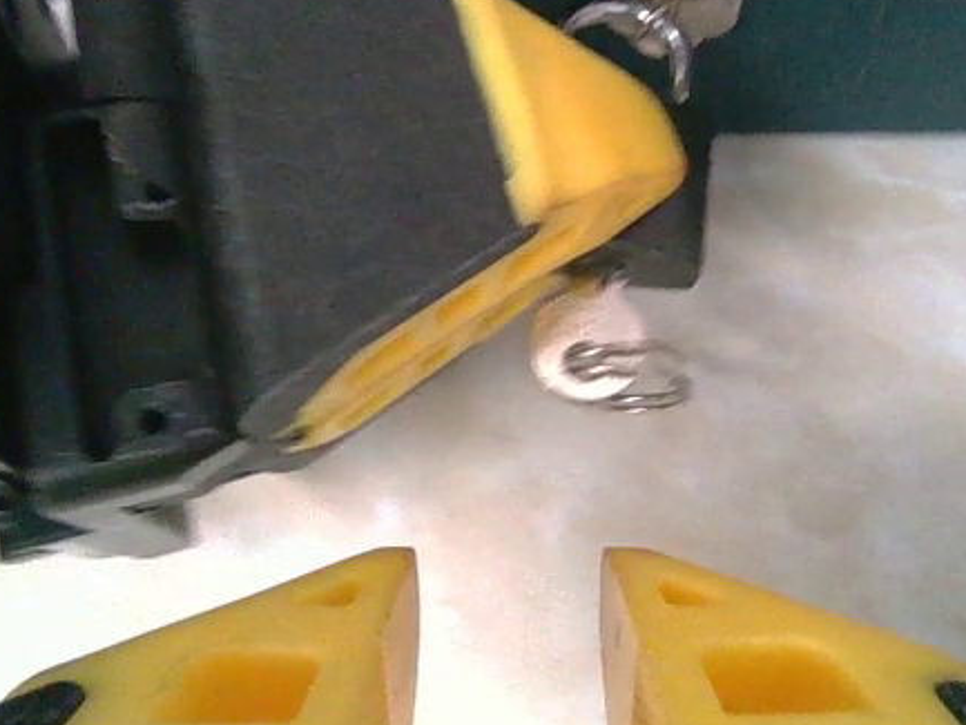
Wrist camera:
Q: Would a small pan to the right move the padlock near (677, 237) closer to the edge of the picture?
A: no
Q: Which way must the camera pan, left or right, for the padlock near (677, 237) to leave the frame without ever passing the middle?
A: left
